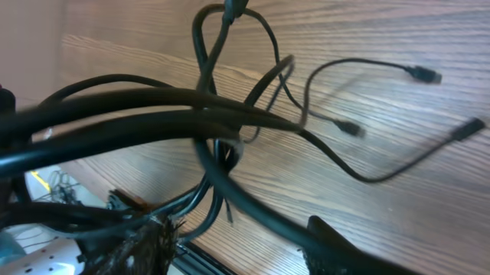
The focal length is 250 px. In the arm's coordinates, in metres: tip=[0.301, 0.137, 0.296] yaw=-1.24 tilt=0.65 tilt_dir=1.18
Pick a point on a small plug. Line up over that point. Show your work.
Small plug: at (423, 73)
Spot straight below the gripper: (348, 156)
Error right in the image ≈ 0.087 m
Error up in the image ≈ 0.110 m
Image right, in the arm's axes = (cos(yaw), sin(yaw)) = (cos(-1.24), sin(-1.24)) = (0.325, -0.946)
Image up, in the arm's axes = (-sin(yaw), cos(yaw)) = (0.946, 0.325)
Move = error right × image right + error up × image up = 0.087 × (0.325, -0.946) + 0.110 × (0.946, 0.325) = (0.132, -0.047) m
Target = tip + move = (0.301, 0.137) + (0.132, -0.047) = (0.433, 0.090) m
Length of the move = √(0.132² + (-0.047)²) = 0.140 m
Already lined up (within 0.02 m)? 0.140 ≥ 0.02, so no
